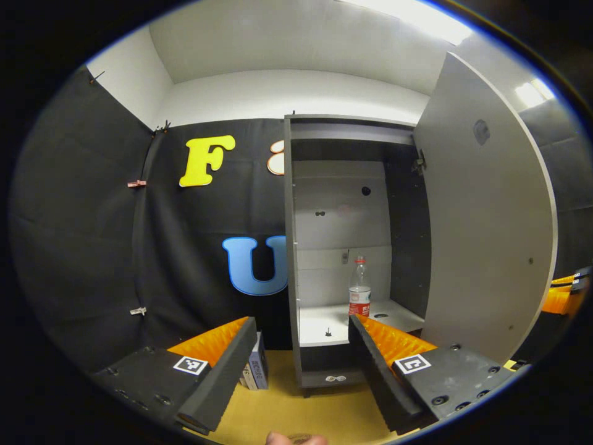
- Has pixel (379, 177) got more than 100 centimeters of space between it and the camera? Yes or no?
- no
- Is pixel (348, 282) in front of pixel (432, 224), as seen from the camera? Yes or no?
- no
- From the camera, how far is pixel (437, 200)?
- 39.7 centimeters
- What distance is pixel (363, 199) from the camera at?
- 71.5 centimeters
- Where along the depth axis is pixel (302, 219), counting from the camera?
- 70.4 centimeters
